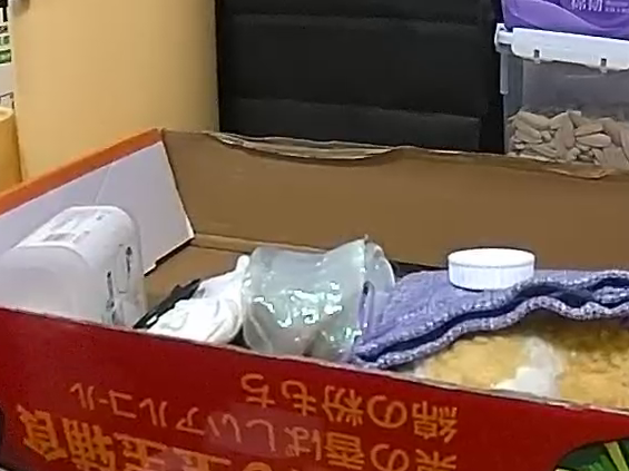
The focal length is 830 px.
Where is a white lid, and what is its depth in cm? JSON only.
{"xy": [505, 259], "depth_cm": 28.8}
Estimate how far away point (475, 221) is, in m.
0.422
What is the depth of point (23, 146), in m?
0.484
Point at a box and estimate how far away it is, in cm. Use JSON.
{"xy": [110, 410], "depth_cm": 23.8}
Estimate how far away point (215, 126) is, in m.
0.533
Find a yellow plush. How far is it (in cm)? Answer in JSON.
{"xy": [605, 365], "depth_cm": 24.3}
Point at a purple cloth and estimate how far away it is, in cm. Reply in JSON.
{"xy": [425, 314], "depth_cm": 24.8}
